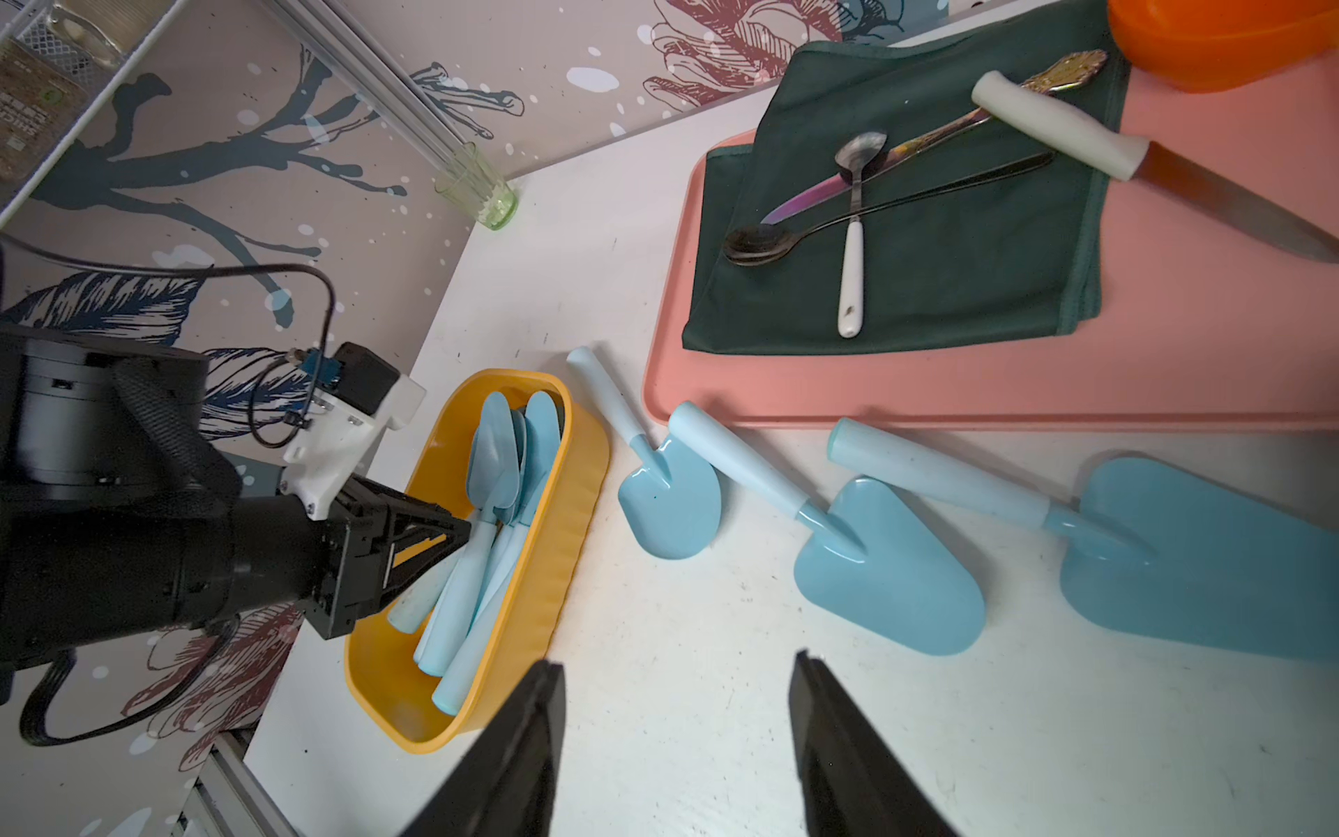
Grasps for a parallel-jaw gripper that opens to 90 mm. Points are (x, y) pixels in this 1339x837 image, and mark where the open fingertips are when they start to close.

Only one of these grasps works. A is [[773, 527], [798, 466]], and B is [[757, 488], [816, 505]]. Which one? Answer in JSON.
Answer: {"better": "A", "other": "too_narrow"}

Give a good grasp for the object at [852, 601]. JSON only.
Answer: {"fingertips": [[776, 527], [804, 473]]}

